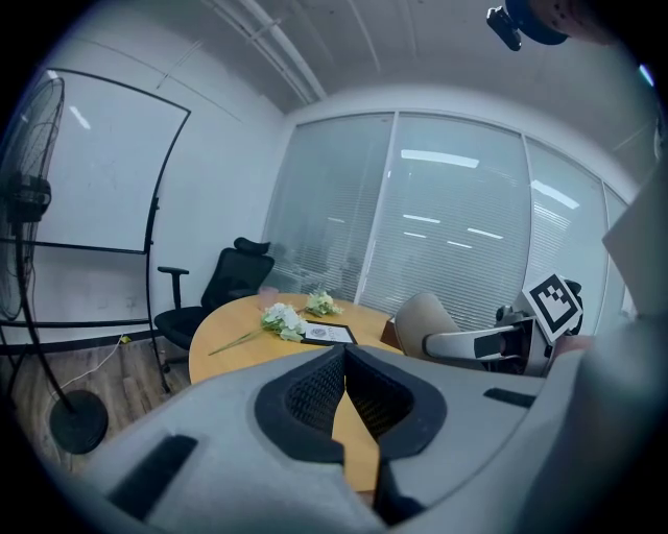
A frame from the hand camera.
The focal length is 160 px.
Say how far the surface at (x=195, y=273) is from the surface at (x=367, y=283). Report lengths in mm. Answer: approximately 1403 mm
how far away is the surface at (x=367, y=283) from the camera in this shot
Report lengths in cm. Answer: approximately 106.5 cm
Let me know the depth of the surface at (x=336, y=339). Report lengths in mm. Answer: approximately 537 mm
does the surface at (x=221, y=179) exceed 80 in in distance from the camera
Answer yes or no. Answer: no
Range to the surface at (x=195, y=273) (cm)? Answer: approximately 105.8 cm
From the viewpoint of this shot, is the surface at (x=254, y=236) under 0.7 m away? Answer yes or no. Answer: no
